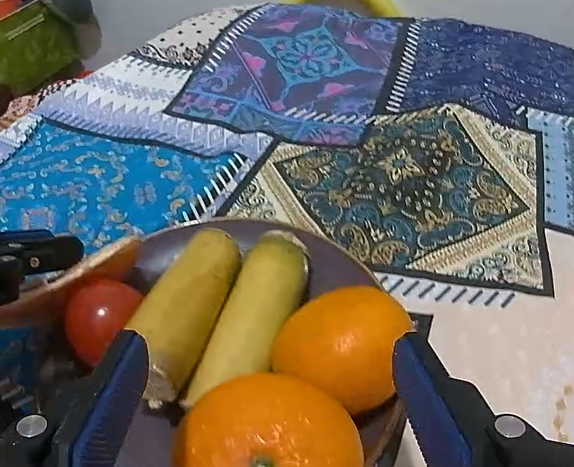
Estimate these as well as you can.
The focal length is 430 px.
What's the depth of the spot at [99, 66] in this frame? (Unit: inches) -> 58.8 in
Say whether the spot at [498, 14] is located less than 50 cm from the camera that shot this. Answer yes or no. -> no
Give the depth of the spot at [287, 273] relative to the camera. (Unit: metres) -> 0.225 m
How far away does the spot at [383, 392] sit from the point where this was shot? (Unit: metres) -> 0.165 m
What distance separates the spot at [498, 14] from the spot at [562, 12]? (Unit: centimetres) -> 19.6 cm
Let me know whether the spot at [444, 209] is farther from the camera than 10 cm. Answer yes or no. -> yes
